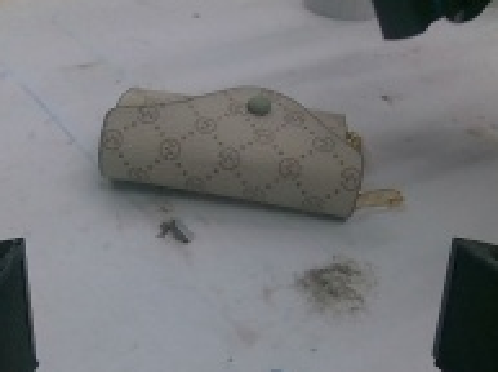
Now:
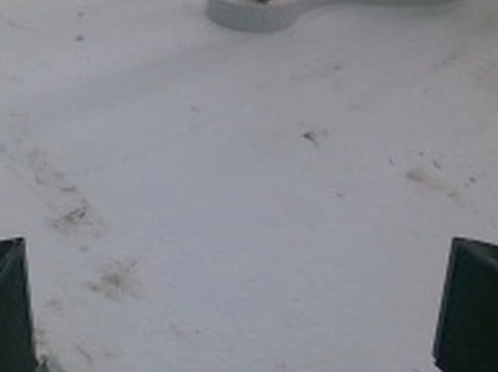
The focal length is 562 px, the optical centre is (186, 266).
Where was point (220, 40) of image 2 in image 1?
[315, 24]
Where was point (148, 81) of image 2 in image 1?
[253, 50]
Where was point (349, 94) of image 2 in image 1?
[424, 70]
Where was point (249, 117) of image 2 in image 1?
[336, 81]
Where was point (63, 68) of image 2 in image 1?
[183, 36]
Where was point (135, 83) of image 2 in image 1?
[242, 51]
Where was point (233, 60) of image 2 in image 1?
[325, 39]
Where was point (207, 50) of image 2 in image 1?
[303, 31]
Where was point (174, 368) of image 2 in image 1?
[269, 235]
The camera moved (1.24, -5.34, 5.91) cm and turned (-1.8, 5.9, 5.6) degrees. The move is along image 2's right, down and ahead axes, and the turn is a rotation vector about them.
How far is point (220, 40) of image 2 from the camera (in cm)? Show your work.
In image 1: (315, 24)
Lens distortion: small
With the camera's turn undone = (315, 24) rotated by (1.8, -5.9, -5.6) degrees = (232, -2)
Shift in y = -2 − 40 = -42 px
Pixels from centre = -2 − 266 = -268 px
Depth = (focal length × move down − pixels from centre × move ahead) ÷ shift = (562 × (-5.34) − (-268) × 5.91) ÷ (-42) = (-3001.08 − (-1583.88)) ÷ (-42) = -1417.2 ÷ (-42) = 33.7 cm
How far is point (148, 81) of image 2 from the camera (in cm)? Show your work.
In image 1: (253, 50)
Lens distortion: small
With the camera's turn undone = (253, 50) rotated by (1.8, -5.9, -5.6) degrees = (173, 28)
Shift in y = 28 − 81 = -53 px
Pixels from centre = 28 − 266 = -238 px
Depth = (focal length × move down − pixels from centre × move ahead) ÷ shift = (562 × (-5.34) − (-238) × 5.91) ÷ (-53) = (-3001.08 − (-1406.58)) ÷ (-53) = -1594.5 ÷ (-53) = 30.1 cm
